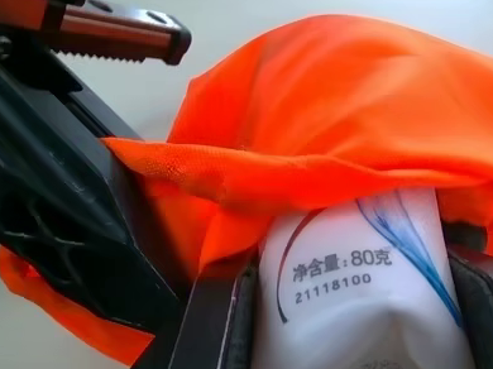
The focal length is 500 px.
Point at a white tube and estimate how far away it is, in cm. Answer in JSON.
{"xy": [364, 325], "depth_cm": 7.0}
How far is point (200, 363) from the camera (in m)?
0.066
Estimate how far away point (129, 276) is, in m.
0.084
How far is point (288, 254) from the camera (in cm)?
8.5
